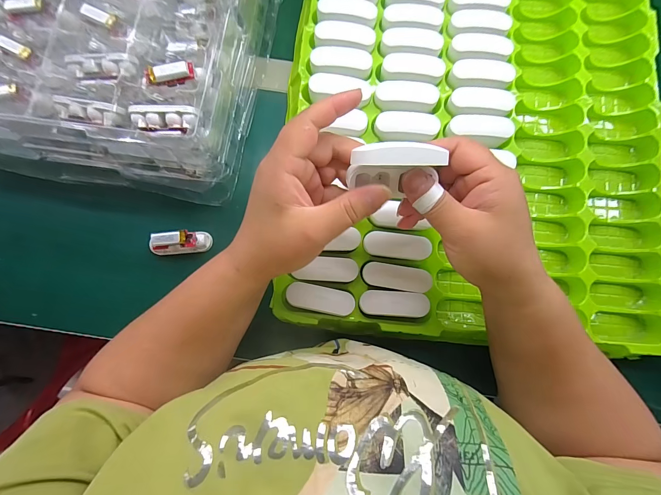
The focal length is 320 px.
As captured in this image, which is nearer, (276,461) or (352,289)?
(276,461)

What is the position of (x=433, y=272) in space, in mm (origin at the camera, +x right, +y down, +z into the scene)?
(104, 25, 324)

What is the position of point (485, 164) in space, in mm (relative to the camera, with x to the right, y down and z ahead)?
(107, -57, 222)

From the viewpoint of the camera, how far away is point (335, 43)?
0.344m

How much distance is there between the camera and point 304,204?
8.78 inches

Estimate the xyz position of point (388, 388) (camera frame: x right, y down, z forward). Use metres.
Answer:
(0.040, 0.097, 0.222)

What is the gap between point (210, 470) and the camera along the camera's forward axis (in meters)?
0.171

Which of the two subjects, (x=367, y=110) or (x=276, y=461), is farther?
(x=367, y=110)

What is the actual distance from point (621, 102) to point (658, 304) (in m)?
0.227

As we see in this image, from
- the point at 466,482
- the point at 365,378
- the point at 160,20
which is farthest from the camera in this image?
the point at 160,20

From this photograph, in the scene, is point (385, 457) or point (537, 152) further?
point (537, 152)

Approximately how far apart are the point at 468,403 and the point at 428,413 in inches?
1.28

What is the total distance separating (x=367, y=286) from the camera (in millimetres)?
320

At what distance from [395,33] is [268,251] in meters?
0.284

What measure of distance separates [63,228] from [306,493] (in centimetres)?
36.7

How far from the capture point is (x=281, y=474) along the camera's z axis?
0.607 ft

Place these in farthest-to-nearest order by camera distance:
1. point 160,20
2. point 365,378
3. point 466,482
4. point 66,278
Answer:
point 66,278 → point 160,20 → point 365,378 → point 466,482

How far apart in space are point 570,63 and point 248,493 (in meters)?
0.494

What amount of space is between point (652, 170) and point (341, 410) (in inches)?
15.61

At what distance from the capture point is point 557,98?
370mm

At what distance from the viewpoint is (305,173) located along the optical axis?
23.0 cm

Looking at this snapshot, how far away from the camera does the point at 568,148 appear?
14.10 inches

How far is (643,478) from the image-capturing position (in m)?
0.221
